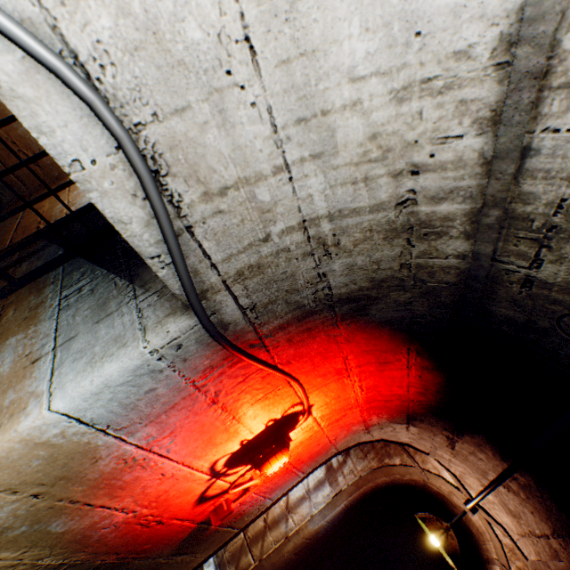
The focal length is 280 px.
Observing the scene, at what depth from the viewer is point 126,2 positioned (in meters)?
0.50

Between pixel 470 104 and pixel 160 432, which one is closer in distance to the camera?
pixel 470 104

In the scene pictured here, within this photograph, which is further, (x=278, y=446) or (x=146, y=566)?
(x=146, y=566)

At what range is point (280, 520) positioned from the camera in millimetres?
3830

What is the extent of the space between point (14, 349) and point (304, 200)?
1321 millimetres

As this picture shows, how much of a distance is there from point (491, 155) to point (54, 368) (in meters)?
1.48

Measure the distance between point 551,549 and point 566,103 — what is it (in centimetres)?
251

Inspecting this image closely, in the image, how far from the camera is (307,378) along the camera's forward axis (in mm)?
1545

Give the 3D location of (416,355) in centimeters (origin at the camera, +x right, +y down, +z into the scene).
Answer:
(67, 36, 145)

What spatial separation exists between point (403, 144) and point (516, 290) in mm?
603

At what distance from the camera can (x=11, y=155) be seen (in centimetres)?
411

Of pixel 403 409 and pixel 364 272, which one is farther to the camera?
pixel 403 409

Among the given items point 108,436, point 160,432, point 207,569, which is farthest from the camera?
point 207,569

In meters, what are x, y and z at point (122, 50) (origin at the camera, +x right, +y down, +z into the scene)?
(-0.31, -0.44, 0.54)

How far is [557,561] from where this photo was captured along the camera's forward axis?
167 centimetres

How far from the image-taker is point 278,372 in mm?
1360

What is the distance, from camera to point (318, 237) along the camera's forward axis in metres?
0.94

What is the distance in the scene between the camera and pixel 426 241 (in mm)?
912

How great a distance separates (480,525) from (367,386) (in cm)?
271

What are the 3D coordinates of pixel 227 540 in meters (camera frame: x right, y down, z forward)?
(-0.48, 2.13, 2.38)

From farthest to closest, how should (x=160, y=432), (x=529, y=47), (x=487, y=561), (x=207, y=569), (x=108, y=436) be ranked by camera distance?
(x=207, y=569) > (x=487, y=561) > (x=160, y=432) > (x=108, y=436) > (x=529, y=47)

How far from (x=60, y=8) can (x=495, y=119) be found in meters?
0.85

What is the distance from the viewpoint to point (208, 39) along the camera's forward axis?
1.85 feet
